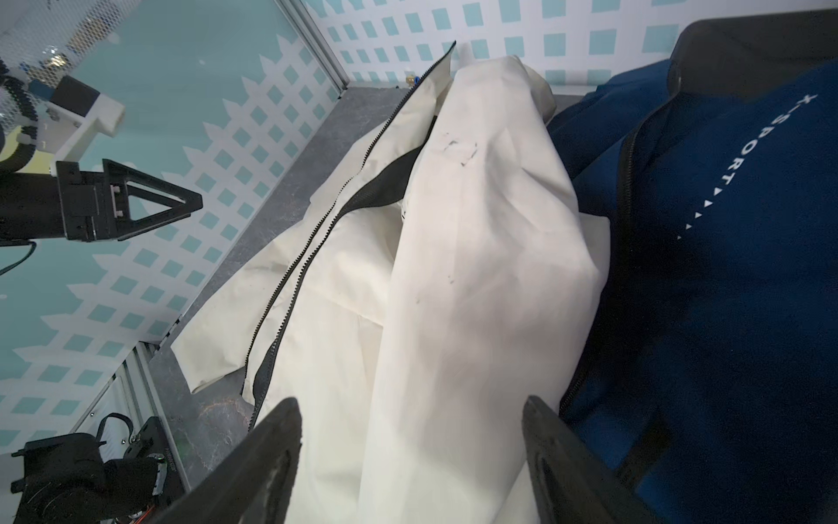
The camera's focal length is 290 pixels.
What's the camera's distance to the zipper teeth @ <275, 346>?
=> 316 mm.
Relative to the hand, does the zipper teeth @ <275, 346> fall on the left or right?
=> Left.
